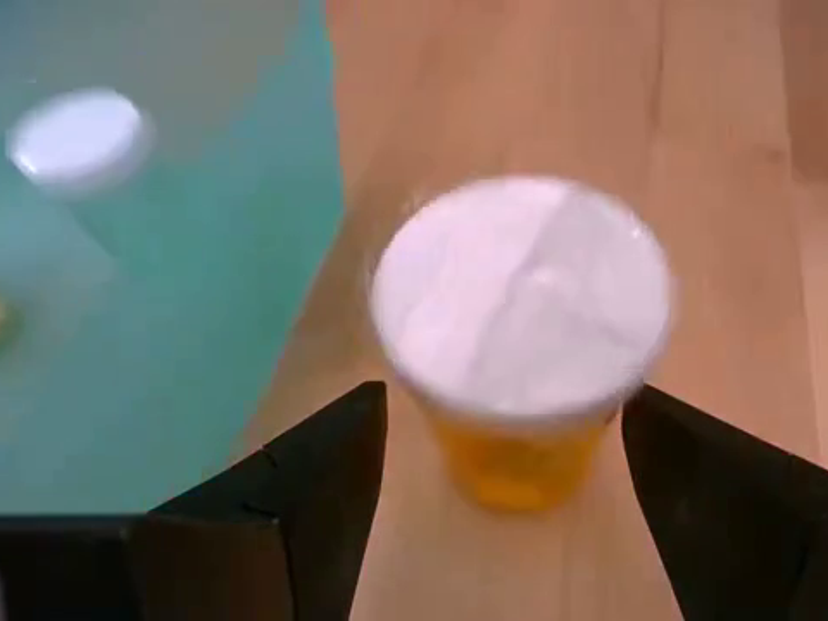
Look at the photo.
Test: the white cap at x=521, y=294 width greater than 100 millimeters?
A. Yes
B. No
B
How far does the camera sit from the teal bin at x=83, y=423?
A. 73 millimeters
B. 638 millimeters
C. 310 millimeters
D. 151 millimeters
D
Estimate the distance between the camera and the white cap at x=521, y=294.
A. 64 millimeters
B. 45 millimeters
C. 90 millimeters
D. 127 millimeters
C
